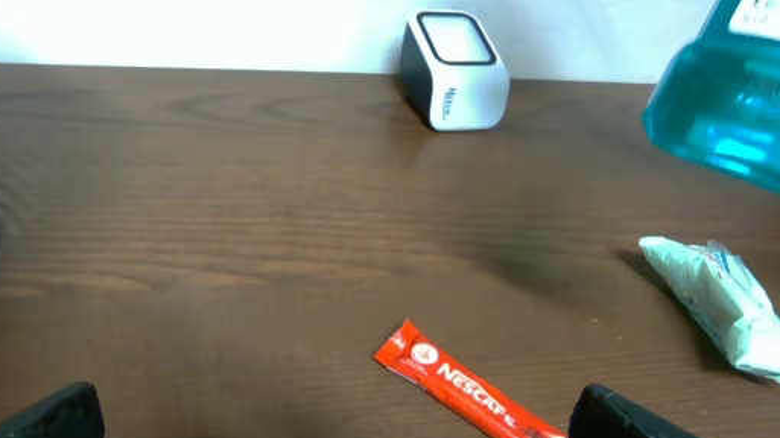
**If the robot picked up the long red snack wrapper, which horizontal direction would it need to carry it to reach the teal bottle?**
right

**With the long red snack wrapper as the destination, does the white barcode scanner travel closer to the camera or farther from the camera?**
closer

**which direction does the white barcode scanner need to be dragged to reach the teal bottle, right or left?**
right

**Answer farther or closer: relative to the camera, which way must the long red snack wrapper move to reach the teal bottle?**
closer

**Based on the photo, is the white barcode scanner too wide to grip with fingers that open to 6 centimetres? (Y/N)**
Y

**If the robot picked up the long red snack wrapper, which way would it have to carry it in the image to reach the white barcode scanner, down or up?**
up

